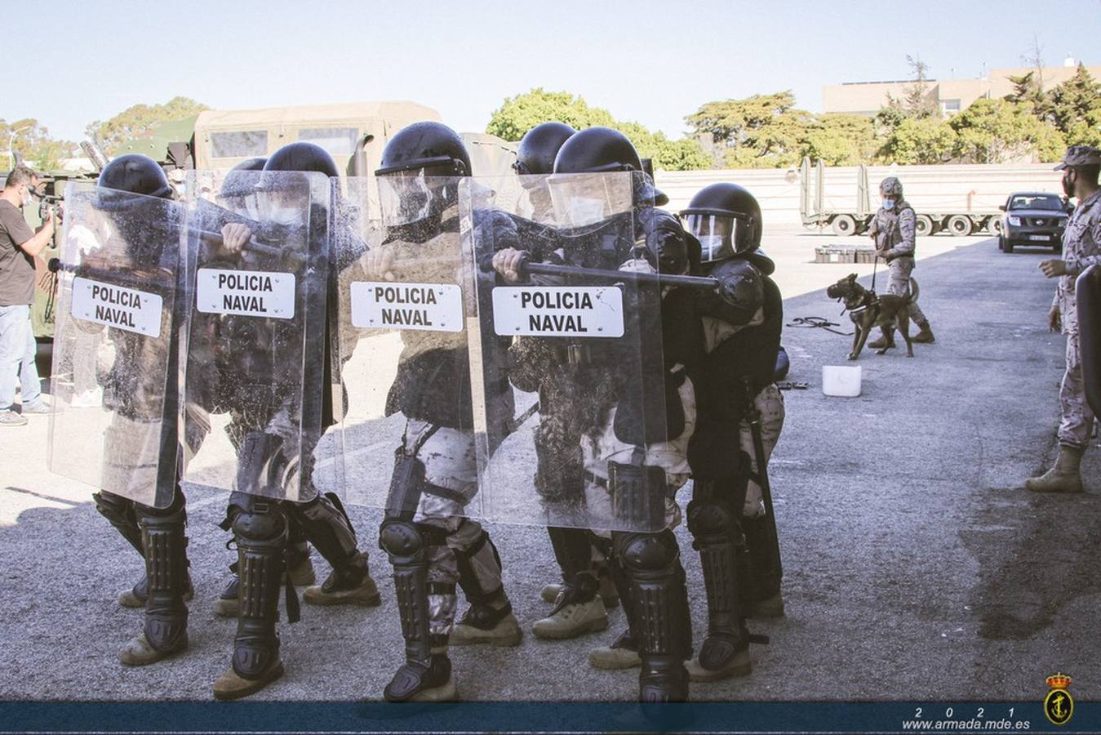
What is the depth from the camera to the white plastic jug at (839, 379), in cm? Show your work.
Edge pixels: (821, 381), (861, 381)
Physical size parallel to the image plane ~ 34.0 cm
Size in the image = 861 - 821 = 40 px
Focal length ~ 1080 px
Distance from the camera = focal length * physical size / size in the image = 1080 * 34.0 / 40 = 918.0 cm
